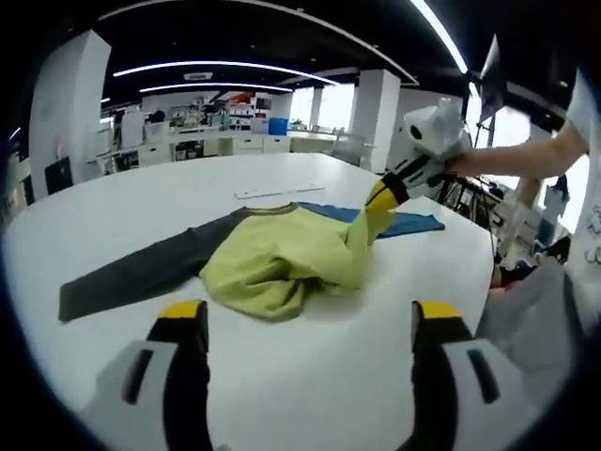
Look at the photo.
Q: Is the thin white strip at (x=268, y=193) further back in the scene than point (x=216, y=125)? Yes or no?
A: No.
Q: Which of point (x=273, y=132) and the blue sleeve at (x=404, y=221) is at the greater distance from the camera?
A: Point (x=273, y=132).
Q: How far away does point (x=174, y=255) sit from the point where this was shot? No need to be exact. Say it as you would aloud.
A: Eleven inches.
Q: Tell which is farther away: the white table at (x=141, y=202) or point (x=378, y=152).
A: Point (x=378, y=152).
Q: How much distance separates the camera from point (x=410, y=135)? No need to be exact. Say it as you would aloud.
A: Nine inches.
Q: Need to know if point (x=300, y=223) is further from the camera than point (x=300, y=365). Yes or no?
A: Yes.
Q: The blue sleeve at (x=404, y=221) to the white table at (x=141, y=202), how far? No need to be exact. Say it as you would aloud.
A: Twenty-nine inches.
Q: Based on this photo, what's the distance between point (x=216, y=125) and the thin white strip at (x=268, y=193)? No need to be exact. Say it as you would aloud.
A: Two hundred thirteen inches.
